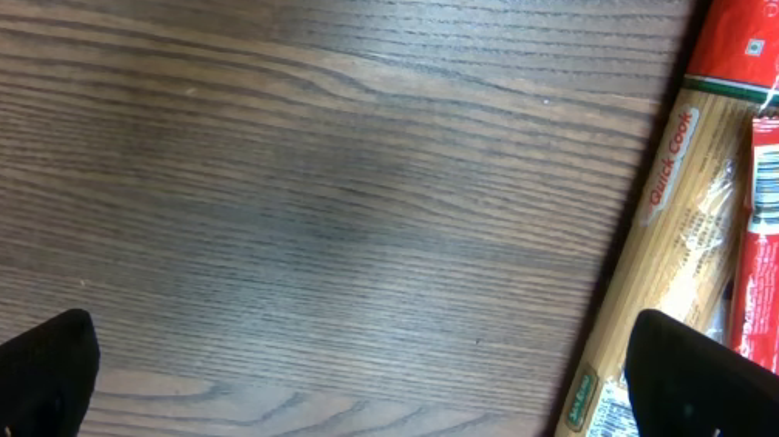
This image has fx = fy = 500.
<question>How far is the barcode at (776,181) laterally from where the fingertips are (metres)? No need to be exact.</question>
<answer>right by 0.15</answer>
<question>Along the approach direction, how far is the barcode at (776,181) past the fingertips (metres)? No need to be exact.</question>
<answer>0.08</answer>
